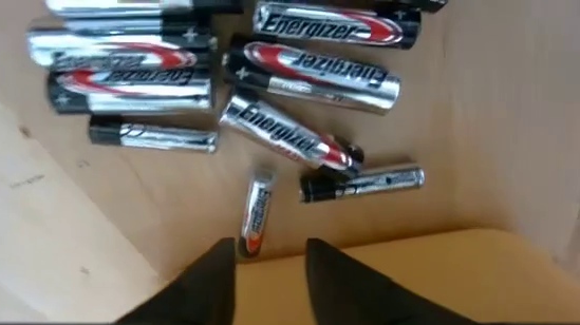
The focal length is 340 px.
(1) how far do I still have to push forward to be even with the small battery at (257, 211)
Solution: 3.2 centimeters.
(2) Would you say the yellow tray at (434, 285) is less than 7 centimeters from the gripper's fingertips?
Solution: Yes.
